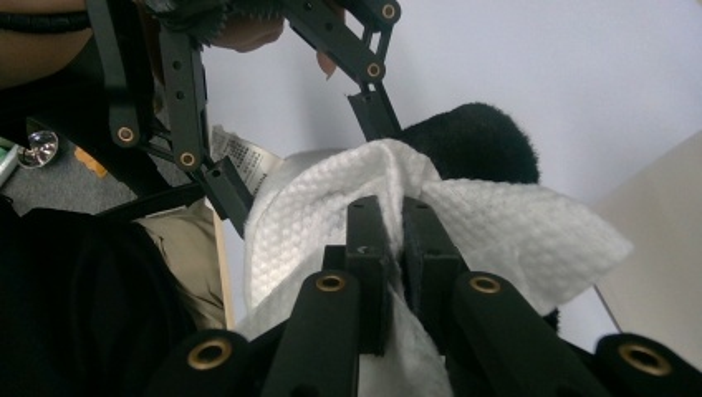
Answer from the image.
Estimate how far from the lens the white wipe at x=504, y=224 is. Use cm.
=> roughly 9.8 cm
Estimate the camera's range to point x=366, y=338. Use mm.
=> roughly 81 mm
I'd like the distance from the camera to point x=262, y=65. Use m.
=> roughly 0.376 m
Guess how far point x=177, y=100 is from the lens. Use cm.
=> roughly 12.7 cm
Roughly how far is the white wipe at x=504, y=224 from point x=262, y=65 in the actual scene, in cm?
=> roughly 34.3 cm
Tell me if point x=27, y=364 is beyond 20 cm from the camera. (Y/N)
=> Y
